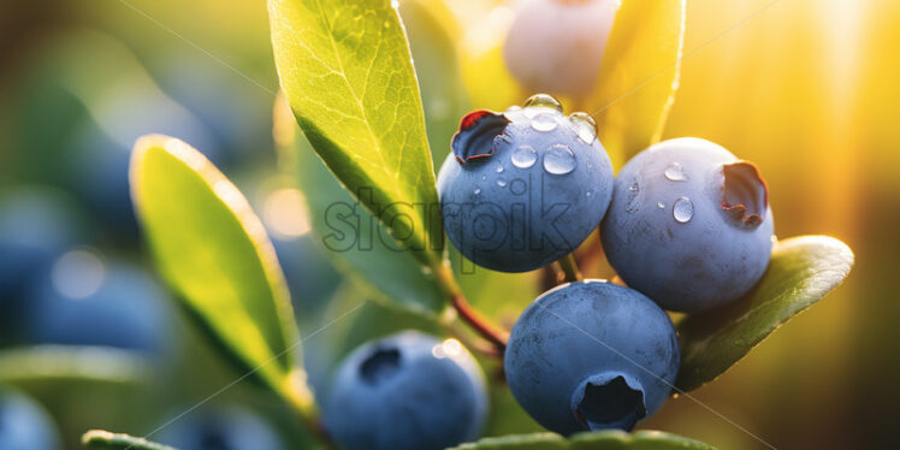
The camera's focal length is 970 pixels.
Input: Would a 3 cm slot accommodate the ripe blue blueberry seen at x=688, y=225 widthwise?
Output: Yes.
Input: Would a 2.7 cm slot accommodate the blueberry seen at x=523, y=185 widthwise?
Output: Yes.
Input: Between the blueberry seen at x=523, y=185 and the green leaf seen at x=217, y=258, which is nearer the lens? Tell me briefly.
Output: The closer one is the blueberry.
Input: what length is the green leaf seen at x=217, y=258
Tell me briefly.
Output: 3.0 cm end to end.
